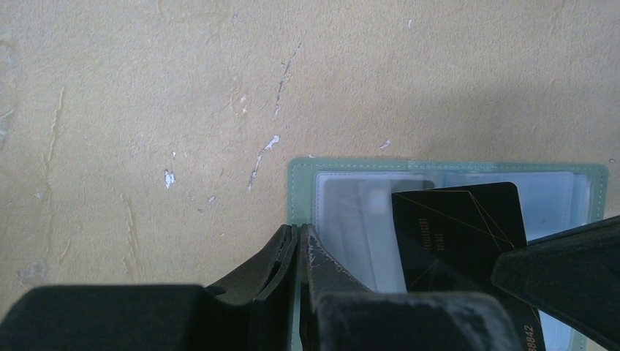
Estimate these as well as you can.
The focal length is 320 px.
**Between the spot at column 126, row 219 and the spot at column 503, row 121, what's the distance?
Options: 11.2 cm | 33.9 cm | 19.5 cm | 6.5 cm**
19.5 cm

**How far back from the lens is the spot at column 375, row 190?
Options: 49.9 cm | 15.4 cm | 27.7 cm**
15.4 cm

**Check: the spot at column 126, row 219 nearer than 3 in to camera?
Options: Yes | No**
No

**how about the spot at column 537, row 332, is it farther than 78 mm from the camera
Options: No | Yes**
Yes

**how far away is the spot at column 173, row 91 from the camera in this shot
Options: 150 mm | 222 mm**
150 mm

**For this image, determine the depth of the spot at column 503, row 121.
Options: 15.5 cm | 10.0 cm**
15.5 cm

